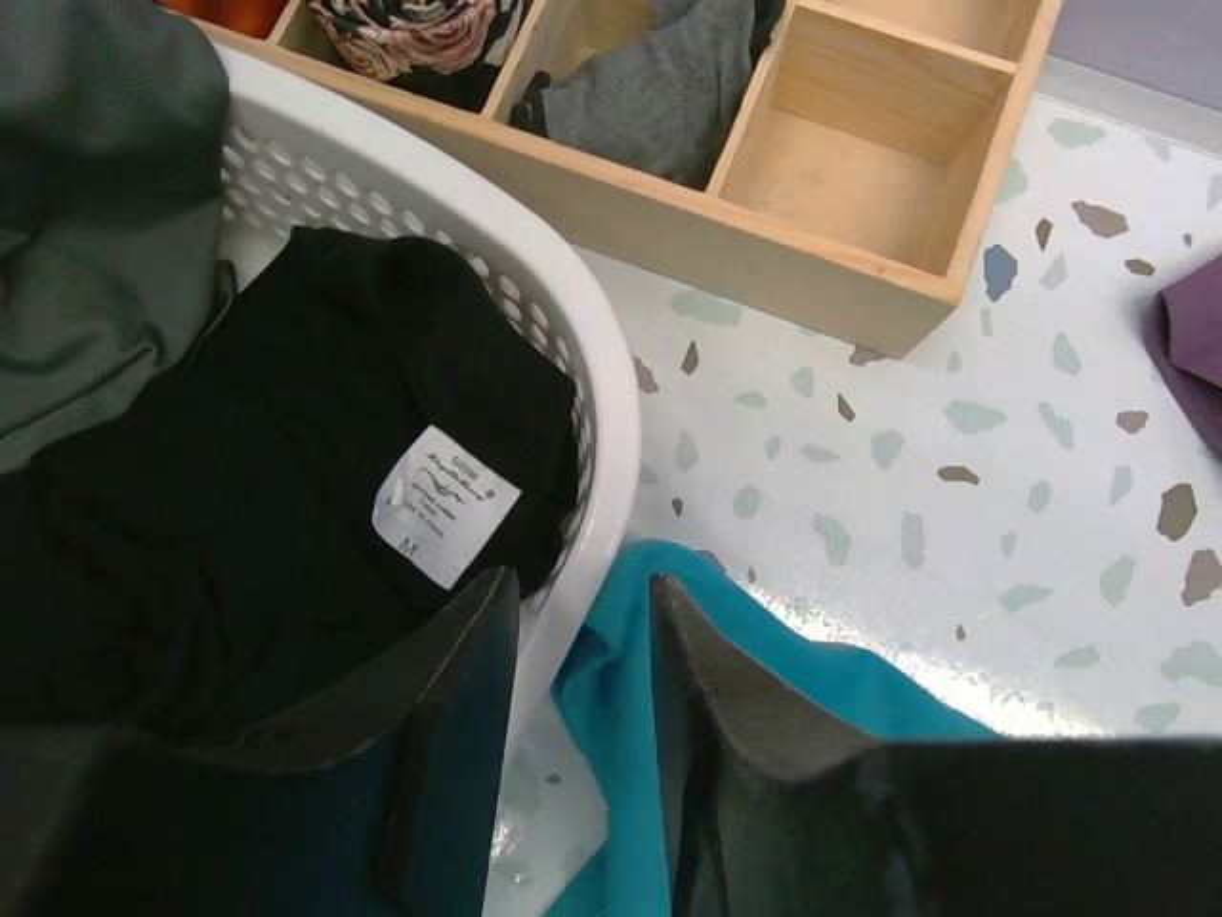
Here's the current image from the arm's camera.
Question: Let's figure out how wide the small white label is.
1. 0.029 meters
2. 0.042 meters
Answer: 1. 0.029 meters

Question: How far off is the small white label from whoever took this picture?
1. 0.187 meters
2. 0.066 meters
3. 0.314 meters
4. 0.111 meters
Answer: 1. 0.187 meters

